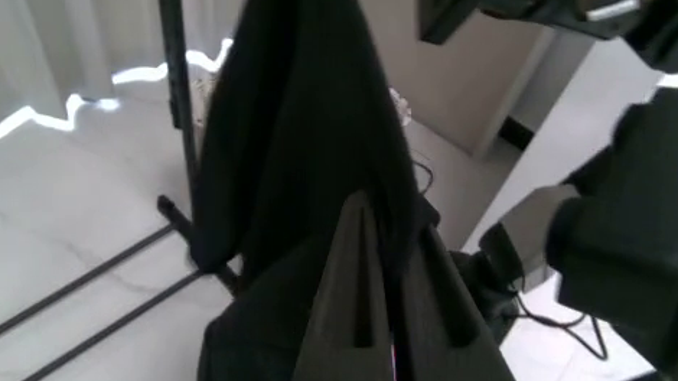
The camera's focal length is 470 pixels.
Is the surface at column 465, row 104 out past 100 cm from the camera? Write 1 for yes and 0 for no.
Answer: 1
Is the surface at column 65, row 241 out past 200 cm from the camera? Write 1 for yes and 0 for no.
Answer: 0
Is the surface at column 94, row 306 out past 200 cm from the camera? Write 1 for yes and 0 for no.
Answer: 0
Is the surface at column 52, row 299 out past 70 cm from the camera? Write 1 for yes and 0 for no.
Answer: 1
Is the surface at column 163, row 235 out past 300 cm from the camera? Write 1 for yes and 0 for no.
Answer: 0
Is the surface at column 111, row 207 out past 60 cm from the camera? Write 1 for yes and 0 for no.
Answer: 1
